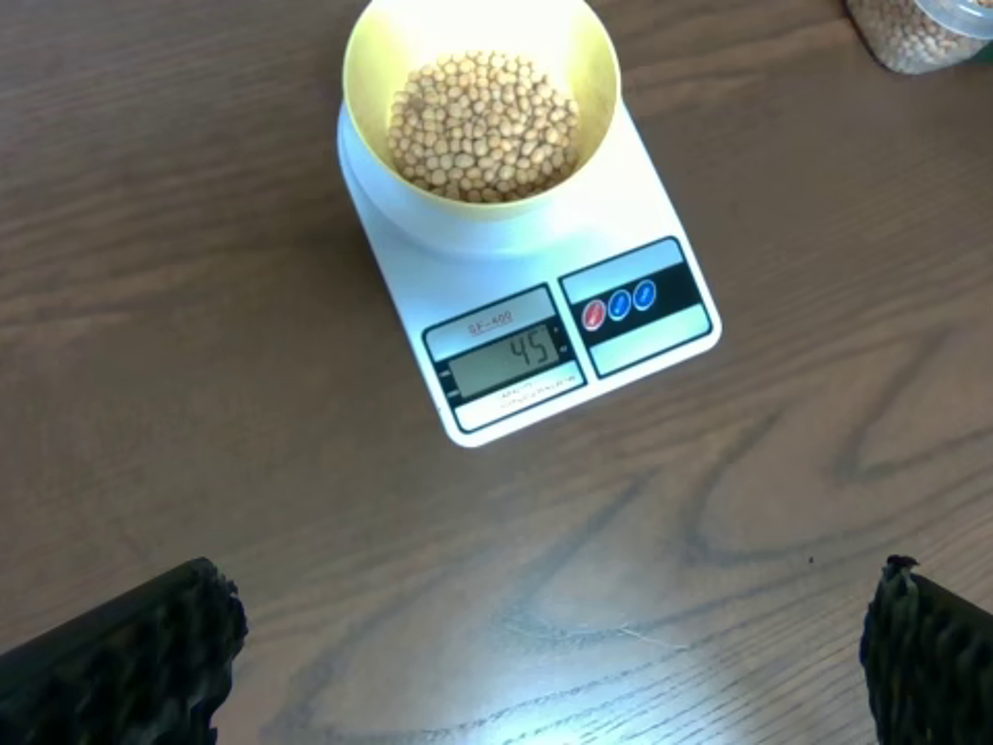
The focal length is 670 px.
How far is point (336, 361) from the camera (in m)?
0.339
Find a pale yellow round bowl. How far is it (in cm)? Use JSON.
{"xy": [367, 75], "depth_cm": 29.3}
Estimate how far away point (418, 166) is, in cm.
31.0
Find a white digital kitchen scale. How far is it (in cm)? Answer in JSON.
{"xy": [663, 356], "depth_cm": 34.2}
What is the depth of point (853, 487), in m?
0.357
